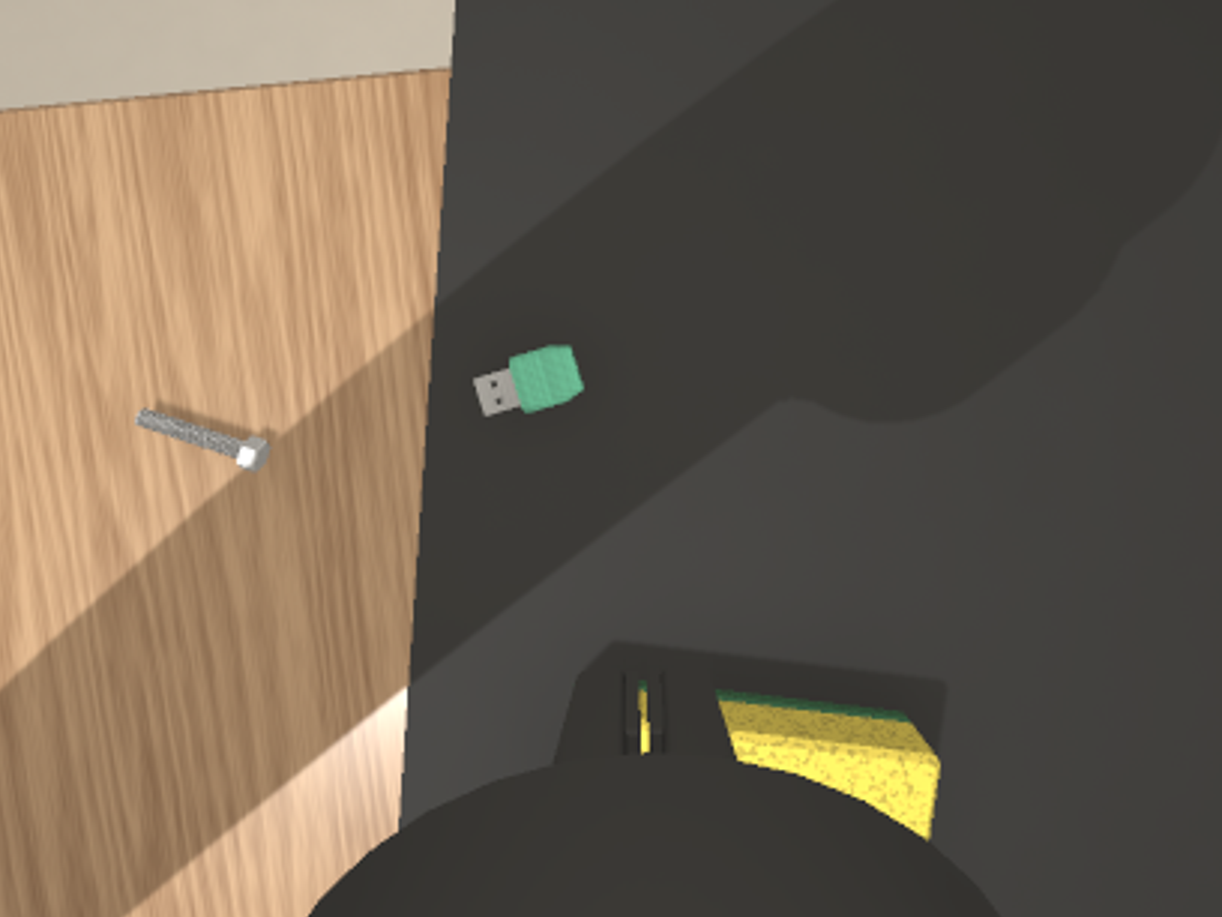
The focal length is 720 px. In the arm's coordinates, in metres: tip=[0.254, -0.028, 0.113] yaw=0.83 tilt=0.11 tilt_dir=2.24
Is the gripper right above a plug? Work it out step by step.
Plug: at (531, 382)
Where the gripper would land: (634, 541)
Offset right in the image ≈ -0.031 m
Offset up in the image ≈ 0.053 m
Image right, in the arm's axes = (cos(yaw), sin(yaw)) = (cos(0.83), sin(0.83)) = (0.675, 0.738)
Image up, in the arm's axes = (-sin(yaw), cos(yaw)) = (-0.738, 0.675)
Move = offset right × image right + offset up × image up = -0.031 × (0.675, 0.738) + 0.053 × (-0.738, 0.675) = (-0.060, 0.013) m
Goal = tip + move = (0.254, -0.028) + (-0.060, 0.013) = (0.194, -0.015) m
Distance to move = √((-0.060)² + 0.013²) = 0.061 m
Lined up (within 0.02 m)? 0.061 ≥ 0.02, so no
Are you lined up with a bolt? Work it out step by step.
Bolt: at (208, 439)
Where the gripper would land: (634, 541)
Offset right in the image ≈ -0.129 m
Offset up in the image ≈ 0.038 m
Image right, in the arm's axes = (cos(yaw), sin(yaw)) = (cos(0.83), sin(0.83)) = (0.675, 0.738)
Image up, in the arm's axes = (-sin(yaw), cos(yaw)) = (-0.738, 0.675)
Move = offset right × image right + offset up × image up = -0.129 × (0.675, 0.738) + 0.038 × (-0.738, 0.675) = (-0.115, -0.070) m
Goal = tip + move = (0.254, -0.028) + (-0.115, -0.070) = (0.139, -0.098) m
Distance to move = √((-0.115)² + (-0.070)²) = 0.135 m
Lined up (within 0.02 m)? 0.135 ≥ 0.02, so no
